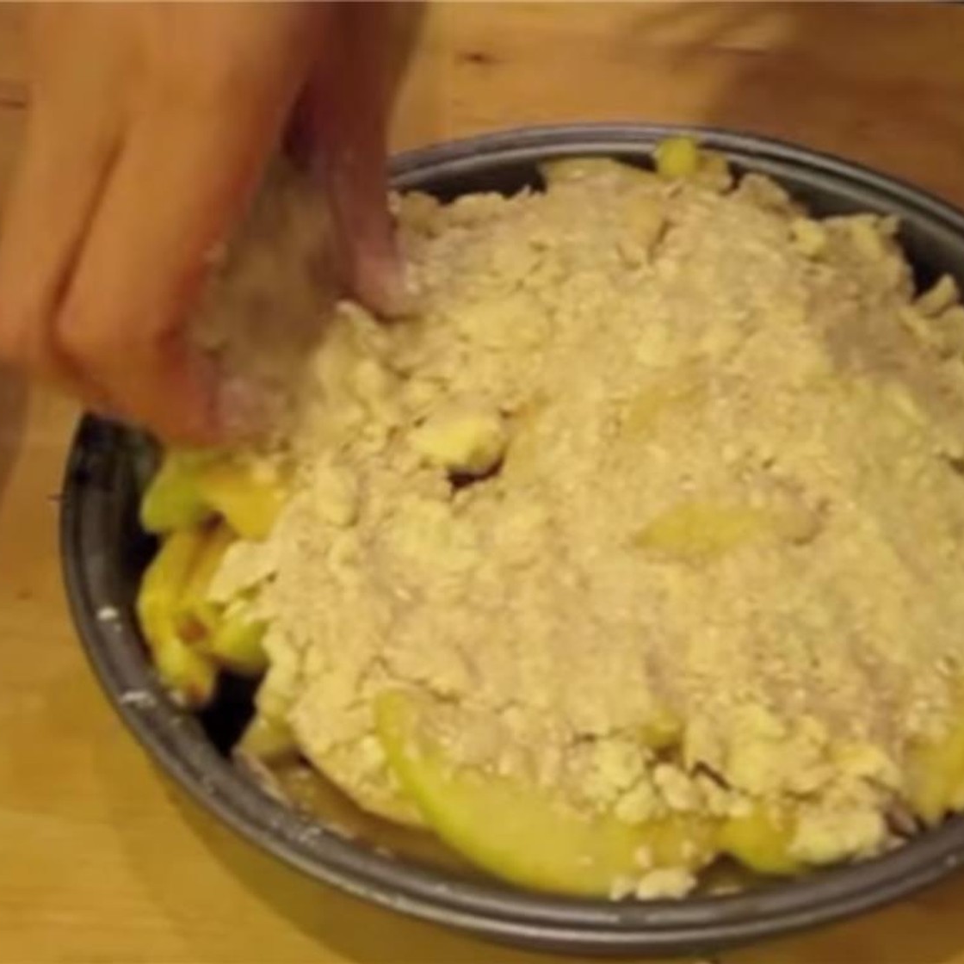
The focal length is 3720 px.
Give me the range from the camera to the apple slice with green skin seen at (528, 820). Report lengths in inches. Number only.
29.9
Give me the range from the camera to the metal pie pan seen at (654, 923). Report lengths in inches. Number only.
29.4
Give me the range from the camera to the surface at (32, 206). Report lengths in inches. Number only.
28.5
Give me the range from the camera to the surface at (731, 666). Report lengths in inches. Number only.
30.4
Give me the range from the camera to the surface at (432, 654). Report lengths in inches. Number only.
30.5
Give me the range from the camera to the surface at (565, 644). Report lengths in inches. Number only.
30.6
